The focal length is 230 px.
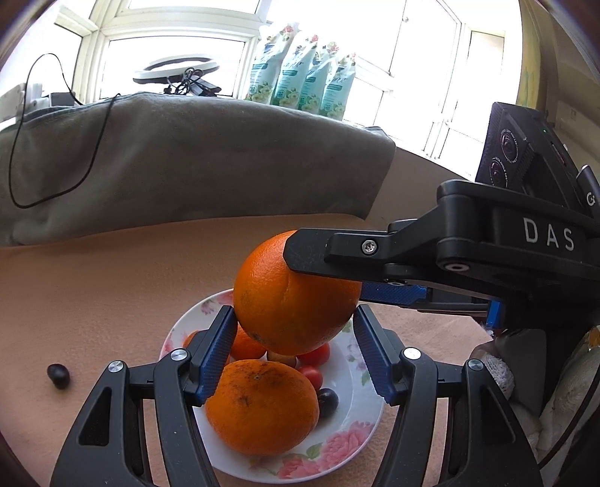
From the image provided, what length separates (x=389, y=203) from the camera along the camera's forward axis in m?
0.52

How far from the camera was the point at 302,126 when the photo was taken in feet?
1.01

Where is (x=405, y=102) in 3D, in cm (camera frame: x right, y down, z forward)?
(75.8, -101.5, 123.4)

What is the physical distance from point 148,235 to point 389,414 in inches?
14.06

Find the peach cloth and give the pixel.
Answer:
(94, 292)

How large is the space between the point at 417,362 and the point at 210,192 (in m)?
0.31

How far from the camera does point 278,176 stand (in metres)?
0.34

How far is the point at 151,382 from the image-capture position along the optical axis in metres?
0.06

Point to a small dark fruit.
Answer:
(58, 375)

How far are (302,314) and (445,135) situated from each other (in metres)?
2.15

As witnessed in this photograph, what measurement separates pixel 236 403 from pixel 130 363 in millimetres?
124

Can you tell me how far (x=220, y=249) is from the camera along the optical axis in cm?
29.9

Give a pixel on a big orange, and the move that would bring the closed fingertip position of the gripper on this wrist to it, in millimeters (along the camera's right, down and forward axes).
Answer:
(293, 296), offset (-1, -15, -36)

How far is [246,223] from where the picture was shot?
0.35 m

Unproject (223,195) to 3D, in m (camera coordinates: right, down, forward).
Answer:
(-0.105, -0.078, 0.316)

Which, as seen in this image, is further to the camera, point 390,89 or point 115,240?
point 390,89

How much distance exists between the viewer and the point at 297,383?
0.394 ft

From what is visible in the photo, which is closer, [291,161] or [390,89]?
[291,161]

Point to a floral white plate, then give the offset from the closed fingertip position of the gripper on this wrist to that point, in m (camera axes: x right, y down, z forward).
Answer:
(360, 420), offset (0.049, 0.094, 0.003)

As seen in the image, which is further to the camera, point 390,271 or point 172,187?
point 172,187

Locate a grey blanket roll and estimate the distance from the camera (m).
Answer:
[188,157], 0.250 m

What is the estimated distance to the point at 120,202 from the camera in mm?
225
